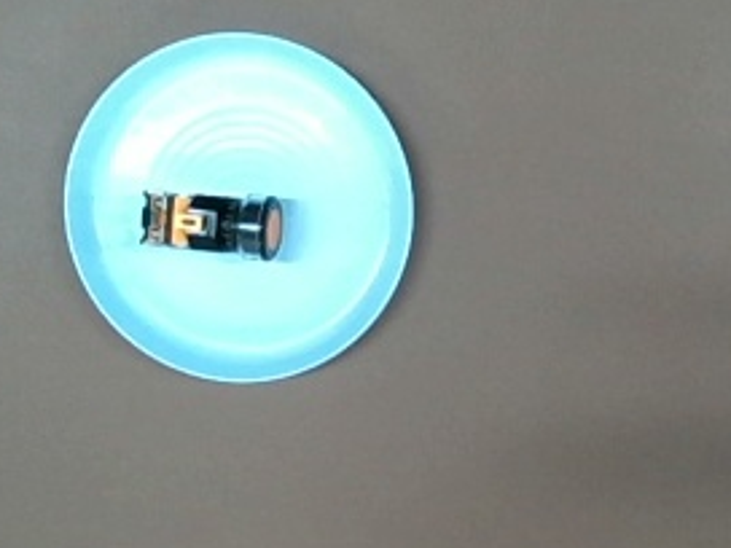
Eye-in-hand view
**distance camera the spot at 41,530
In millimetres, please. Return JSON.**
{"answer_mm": 612}

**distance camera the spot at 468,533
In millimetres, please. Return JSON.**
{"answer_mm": 591}

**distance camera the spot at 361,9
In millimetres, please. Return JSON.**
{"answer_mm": 576}

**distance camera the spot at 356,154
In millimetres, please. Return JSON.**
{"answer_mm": 575}

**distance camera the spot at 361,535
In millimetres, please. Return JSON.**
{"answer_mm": 596}

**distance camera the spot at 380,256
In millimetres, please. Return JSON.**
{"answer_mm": 577}

